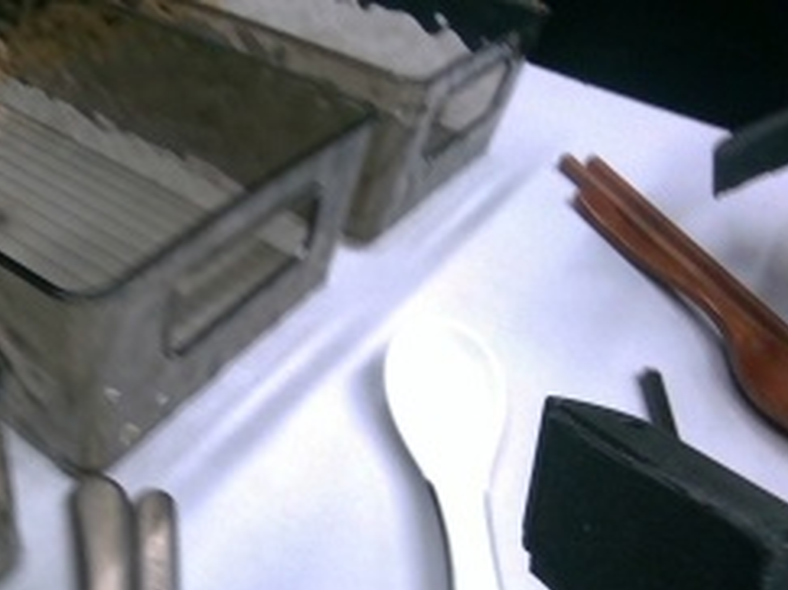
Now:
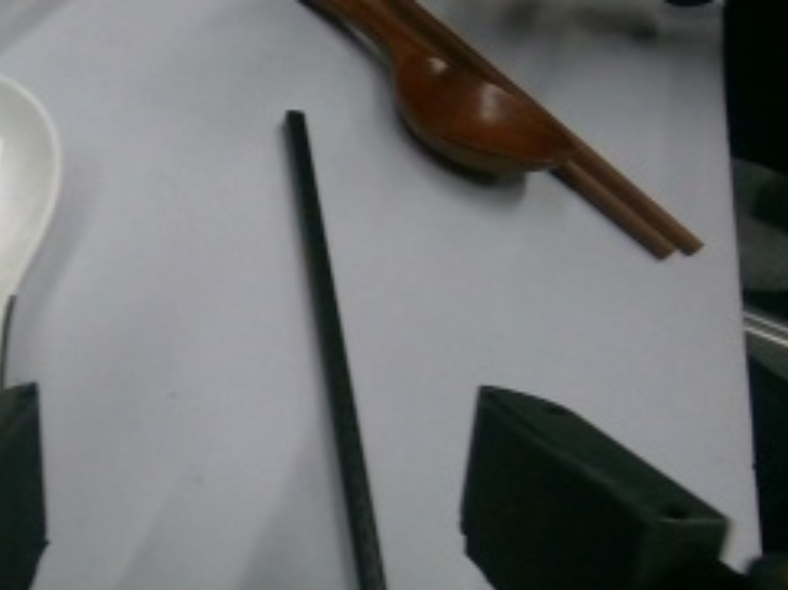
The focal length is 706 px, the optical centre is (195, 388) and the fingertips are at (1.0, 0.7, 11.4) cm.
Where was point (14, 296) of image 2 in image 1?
[487, 492]
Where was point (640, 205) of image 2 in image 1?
out of view
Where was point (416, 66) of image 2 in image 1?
[751, 344]
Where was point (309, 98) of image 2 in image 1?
[657, 354]
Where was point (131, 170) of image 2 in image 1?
[532, 396]
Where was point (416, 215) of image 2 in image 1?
[756, 469]
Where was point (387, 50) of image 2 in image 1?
[722, 325]
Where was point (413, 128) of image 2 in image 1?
[750, 395]
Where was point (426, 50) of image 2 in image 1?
[759, 331]
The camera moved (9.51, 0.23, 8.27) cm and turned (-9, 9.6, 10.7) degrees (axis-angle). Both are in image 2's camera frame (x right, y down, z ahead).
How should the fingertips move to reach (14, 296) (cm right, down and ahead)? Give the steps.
Same point in image 1: (487, 492)
Lens distortion: small
Without the rotation = (487, 492) rotated by (9, -9.6, -10.7) degrees = (359, 336)
Disparity in x = 359 − 14 = 345 px
Pixels from centre = 359 − 195 = 164 px
Depth = (focal length × move right − pixels from centre × move ahead) / disparity = (706 × 9.51 − 164 × 8.27) / 345 = (6714.06 − 1356.28) / 345 = 5357.78 / 345 = 15.5 cm
Right of the camera = (x − centre x) × depth / focal length = (14 − 195) × 15.5 / 706 = -4.0 cm
Down from the camera = (y − centre y) × depth / focal length = (296 − 388) × 15.5 / 706 = -2.0 cm
Offset = (right, down, depth) − fingertips = (-4.0, -2.0, 15.5) − (1.0, 0.7, 11.4) = (-5.0, -2.7, 4.1) cm
If I closed now, would that point be between the fingertips? no
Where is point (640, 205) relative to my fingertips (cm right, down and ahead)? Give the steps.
Same point in image 1: out of view, so can't triangulate
Depth by eye ≈ 20.6 cm
Right of the camera = (x − centre x) × depth / focal length = (640 − 195) × 20.6 / 706 = 13.0 cm
Down from the camera = (y − centre y) × depth / focal length = (205 − 388) × 20.6 / 706 = -5.3 cm
Offset = (right, down, depth) − fingertips = (13.0, -5.3, 20.6) − (1.0, 0.7, 11.4) = (12.0, -6.0, 9.2) cm
If I closed now, would that point be between the fingertips? no
